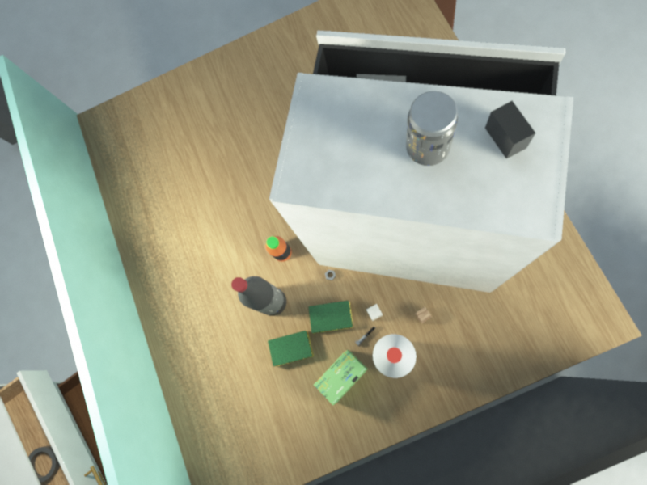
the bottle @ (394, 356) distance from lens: 0.92 metres
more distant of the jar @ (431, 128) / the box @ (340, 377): the box
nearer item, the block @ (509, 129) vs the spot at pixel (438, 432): the block @ (509, 129)
